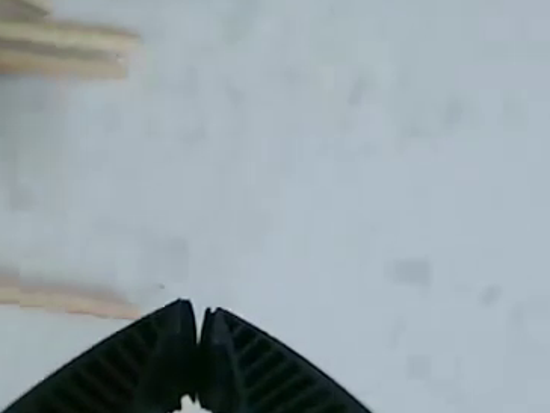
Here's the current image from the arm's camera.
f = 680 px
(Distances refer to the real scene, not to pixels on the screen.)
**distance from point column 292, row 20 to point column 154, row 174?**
roughly 2.5 in

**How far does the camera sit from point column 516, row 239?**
roughly 9.8 in

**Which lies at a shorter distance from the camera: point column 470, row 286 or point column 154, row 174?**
point column 154, row 174

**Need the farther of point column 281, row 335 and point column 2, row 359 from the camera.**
point column 281, row 335

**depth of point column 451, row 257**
roughly 9.4 in

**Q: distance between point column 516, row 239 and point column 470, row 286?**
roughly 1.0 in

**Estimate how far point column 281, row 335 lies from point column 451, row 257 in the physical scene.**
roughly 2.6 in

